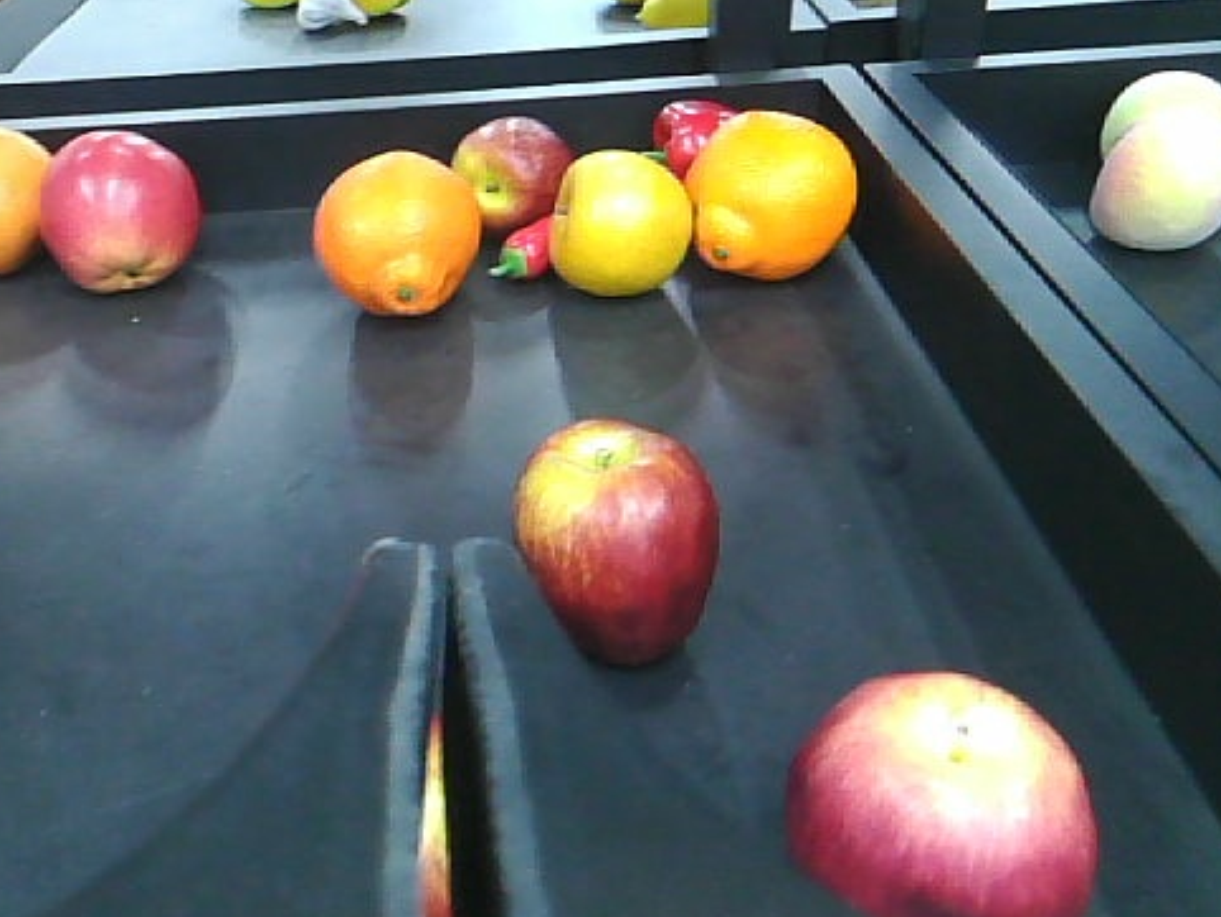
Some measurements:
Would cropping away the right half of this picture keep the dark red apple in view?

Yes.

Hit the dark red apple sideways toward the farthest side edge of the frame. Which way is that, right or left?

Right.

